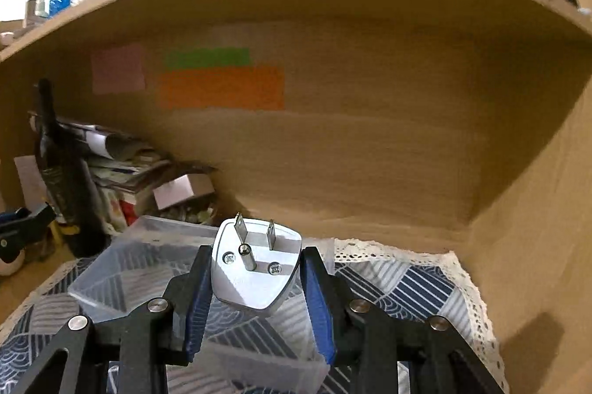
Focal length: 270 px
How wide does the hand have to open to take the white plug at [254, 253]? In cm, please. Tell me briefly. -> Best guess: 3.6cm.
Give me the range from the camera to the white plug at [254, 253]. In cm, please. Answer in a sentence. -> It's 11.4cm away.
